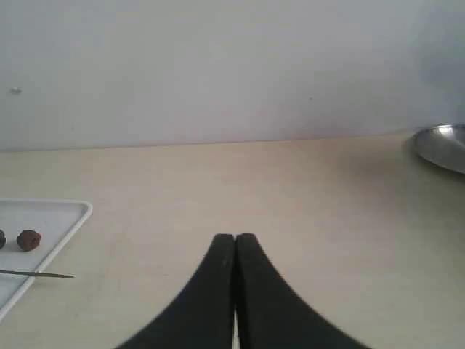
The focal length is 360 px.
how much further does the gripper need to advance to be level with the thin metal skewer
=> About 9.1 inches.
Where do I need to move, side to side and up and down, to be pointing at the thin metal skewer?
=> Left: 8.4 inches, then down: 7.3 inches.
